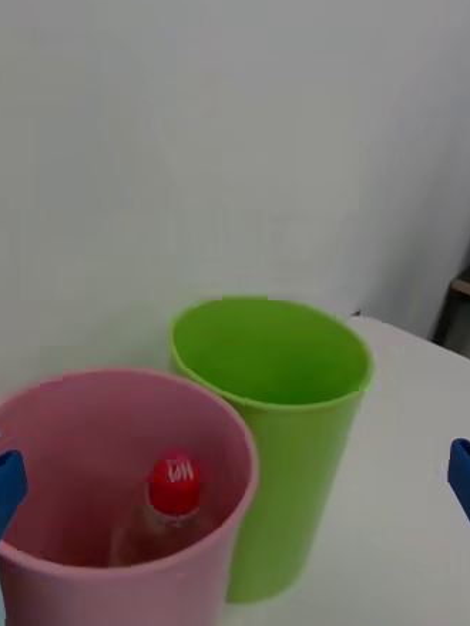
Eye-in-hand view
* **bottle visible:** Yes
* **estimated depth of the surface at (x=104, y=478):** 0.418 meters
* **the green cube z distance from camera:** No green cube visible
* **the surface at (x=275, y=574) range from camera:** 0.484 meters
